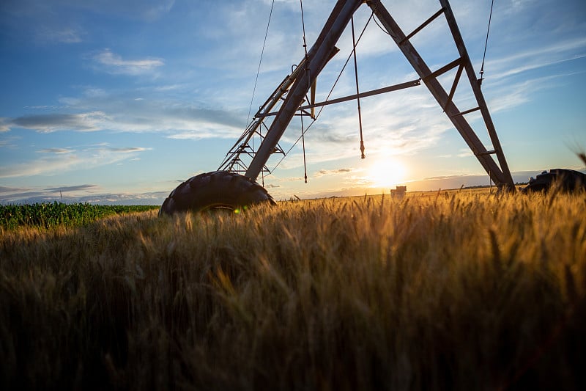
(1) Guess how far the large rubber tire @ (x=214, y=193) is from the lens. (Unit: metres)
Solution: 4.10 metres
